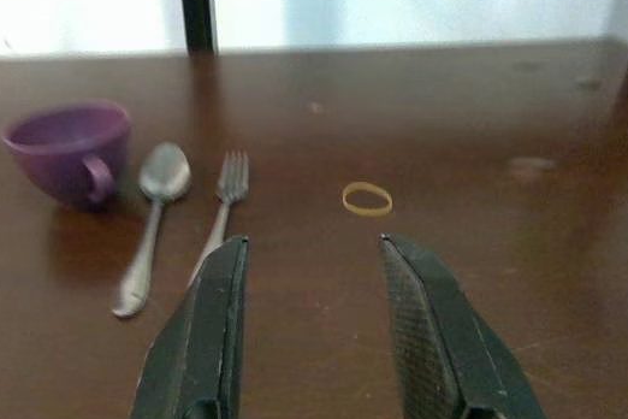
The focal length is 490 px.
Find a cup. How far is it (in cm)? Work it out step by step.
Pixel: (70, 151)
Edge pixels: (13, 156), (126, 156)
Size in the image = 126 − 13 = 113 px
Real size ≈ 7.9 cm
Depth = focal length × real size ÷ size in the image = 490 × 7.9 ÷ 113 = 34.3 cm
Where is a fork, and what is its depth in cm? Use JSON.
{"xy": [232, 181], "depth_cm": 40.6}
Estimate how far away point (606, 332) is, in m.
0.268
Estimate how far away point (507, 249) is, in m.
0.327
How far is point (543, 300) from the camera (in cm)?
28.8
